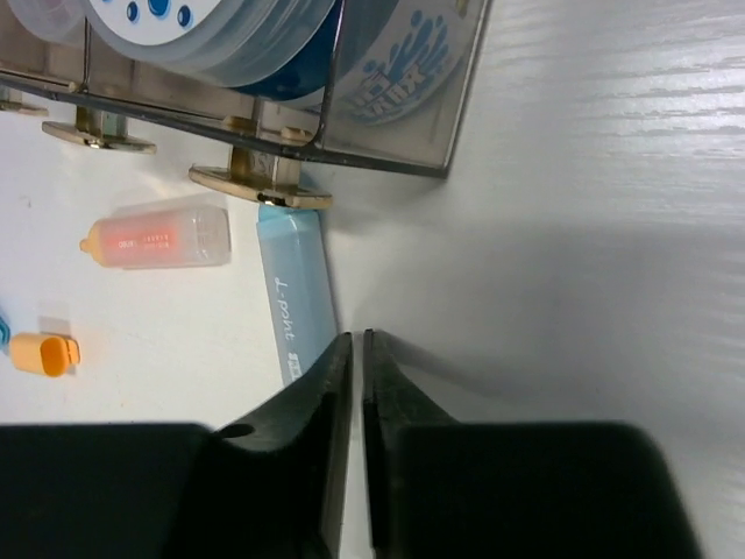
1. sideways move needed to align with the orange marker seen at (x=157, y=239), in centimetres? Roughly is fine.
8cm to the left.
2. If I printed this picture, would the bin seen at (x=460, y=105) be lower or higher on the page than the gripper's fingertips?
Higher.
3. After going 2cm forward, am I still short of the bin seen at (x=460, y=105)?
Yes.
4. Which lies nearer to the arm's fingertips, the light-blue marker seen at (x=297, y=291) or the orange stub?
The light-blue marker.
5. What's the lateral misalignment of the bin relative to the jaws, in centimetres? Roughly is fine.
3cm to the right.
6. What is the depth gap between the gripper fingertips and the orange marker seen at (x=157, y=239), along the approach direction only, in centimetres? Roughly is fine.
About 5cm.
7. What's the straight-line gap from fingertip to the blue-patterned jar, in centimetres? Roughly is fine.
About 10cm.
